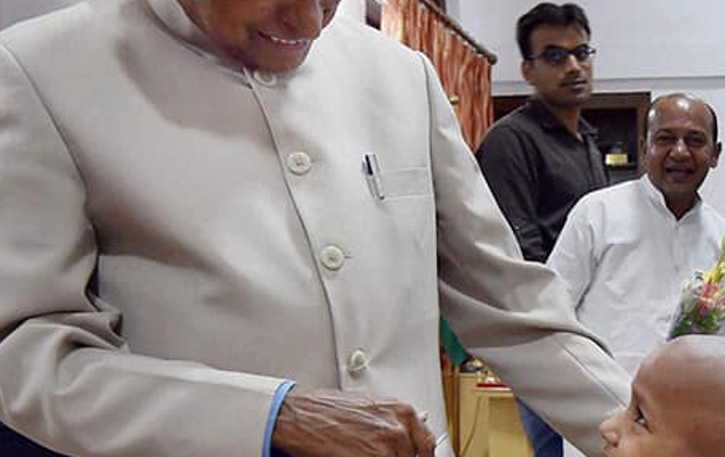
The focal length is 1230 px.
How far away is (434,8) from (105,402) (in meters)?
5.75

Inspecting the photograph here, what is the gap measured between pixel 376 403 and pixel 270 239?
21 centimetres

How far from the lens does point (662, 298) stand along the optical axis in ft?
10.8

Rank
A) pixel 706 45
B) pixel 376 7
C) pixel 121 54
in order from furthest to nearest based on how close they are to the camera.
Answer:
1. pixel 706 45
2. pixel 376 7
3. pixel 121 54

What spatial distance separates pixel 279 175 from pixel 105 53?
21cm

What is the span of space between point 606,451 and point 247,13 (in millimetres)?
578

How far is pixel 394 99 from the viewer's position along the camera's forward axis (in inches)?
52.4

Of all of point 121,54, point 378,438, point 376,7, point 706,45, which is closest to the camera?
point 378,438

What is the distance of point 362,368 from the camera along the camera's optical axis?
1.18m

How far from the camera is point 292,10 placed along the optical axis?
1.18 m

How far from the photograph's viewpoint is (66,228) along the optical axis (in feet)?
3.72

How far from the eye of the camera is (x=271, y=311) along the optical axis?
45.4 inches

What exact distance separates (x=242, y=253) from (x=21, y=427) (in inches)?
10.1

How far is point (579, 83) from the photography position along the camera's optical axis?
3.75 metres

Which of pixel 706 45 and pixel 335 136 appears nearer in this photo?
pixel 335 136

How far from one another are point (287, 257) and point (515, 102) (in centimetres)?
763

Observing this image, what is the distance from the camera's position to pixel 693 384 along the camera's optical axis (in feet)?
4.00

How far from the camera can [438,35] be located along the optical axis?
668cm

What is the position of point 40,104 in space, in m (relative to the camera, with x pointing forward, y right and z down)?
(1.16, -0.30, -0.12)

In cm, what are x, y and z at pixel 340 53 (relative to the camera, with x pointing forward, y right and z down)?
(133, -2, -19)

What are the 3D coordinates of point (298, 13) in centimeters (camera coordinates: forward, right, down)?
(118, -6, -21)
